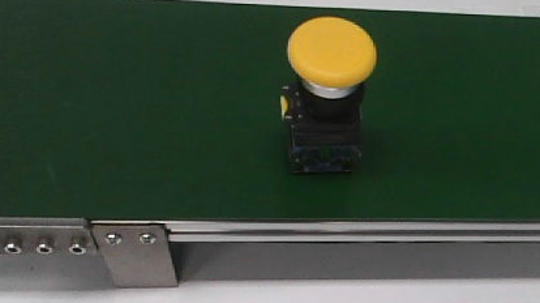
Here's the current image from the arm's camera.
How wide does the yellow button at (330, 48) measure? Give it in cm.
Best guess: 3.8 centimetres.
